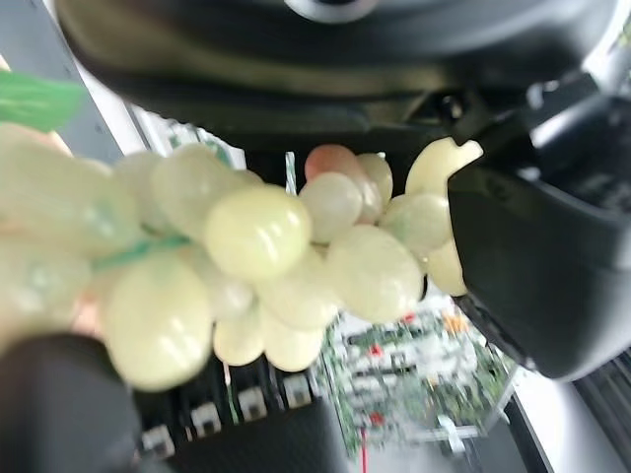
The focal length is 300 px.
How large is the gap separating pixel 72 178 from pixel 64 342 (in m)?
0.034

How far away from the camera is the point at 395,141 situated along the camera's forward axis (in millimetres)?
83

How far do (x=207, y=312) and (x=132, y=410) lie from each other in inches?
1.00

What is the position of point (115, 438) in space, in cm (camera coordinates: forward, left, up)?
(6.3, 4.6, -4.1)

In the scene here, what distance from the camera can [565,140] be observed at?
0.052 m

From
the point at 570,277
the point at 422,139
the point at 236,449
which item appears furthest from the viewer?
the point at 236,449

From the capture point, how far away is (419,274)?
79mm

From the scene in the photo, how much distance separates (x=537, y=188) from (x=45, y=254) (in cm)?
10.0

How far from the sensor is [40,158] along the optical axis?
63mm

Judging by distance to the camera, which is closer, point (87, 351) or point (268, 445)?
point (87, 351)

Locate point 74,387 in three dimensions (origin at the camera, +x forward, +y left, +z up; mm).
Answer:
(60, 52, -29)

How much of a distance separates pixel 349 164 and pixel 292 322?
4.6cm

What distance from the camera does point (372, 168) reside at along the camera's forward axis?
0.302ft

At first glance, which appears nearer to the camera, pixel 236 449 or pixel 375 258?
pixel 375 258

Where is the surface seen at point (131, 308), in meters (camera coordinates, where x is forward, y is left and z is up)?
(0.068, 0.046, -0.014)

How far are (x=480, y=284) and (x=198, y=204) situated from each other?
7.4cm

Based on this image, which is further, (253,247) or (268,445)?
(268,445)

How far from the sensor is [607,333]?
0.065 m

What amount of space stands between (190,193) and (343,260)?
39mm

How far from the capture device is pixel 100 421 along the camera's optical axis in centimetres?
6.2

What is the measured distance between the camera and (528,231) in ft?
0.206

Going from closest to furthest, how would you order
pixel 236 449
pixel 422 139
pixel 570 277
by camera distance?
pixel 570 277 < pixel 422 139 < pixel 236 449

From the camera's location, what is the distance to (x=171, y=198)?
0.070m
